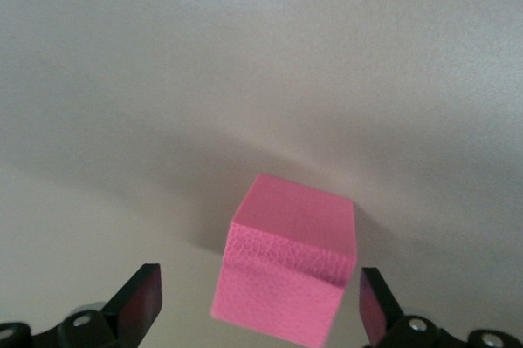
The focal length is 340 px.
[INFO] finger-to-pink block at (290, 258) gap: 21 mm.
